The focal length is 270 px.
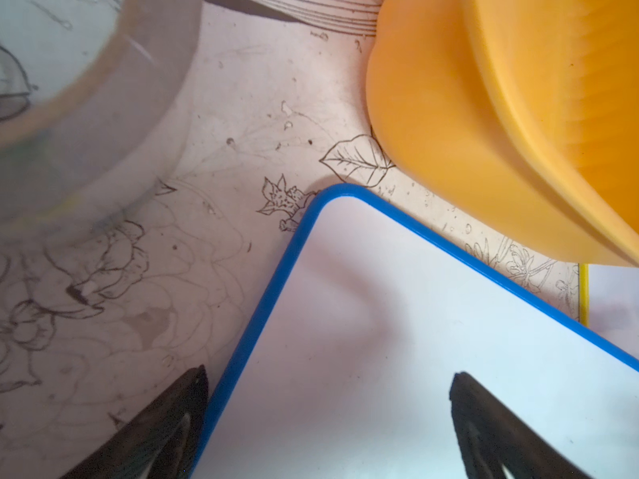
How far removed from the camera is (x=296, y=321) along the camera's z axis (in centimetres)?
11.4

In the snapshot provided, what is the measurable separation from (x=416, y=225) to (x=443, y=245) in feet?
0.073

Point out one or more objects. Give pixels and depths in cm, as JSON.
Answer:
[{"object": "printed table", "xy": [166, 290], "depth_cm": 9.4}]

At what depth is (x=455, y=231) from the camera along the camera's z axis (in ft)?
0.517

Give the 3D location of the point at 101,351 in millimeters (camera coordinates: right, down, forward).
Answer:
(-67, 32, 85)

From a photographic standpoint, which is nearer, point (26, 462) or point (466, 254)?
point (26, 462)

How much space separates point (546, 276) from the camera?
205 mm

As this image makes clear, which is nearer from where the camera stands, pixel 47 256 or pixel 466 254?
pixel 47 256

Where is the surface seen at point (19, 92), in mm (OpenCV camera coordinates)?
(-85, -39, 79)

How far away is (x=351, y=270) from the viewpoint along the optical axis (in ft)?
0.414

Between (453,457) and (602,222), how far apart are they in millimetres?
138

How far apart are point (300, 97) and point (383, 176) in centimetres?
5.3

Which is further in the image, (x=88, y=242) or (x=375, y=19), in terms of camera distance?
(x=375, y=19)

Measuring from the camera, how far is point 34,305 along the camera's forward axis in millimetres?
79

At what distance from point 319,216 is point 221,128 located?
0.166ft

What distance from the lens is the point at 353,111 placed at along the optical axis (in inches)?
5.13

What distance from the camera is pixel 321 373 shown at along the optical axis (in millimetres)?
118

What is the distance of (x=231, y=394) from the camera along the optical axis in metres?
0.101
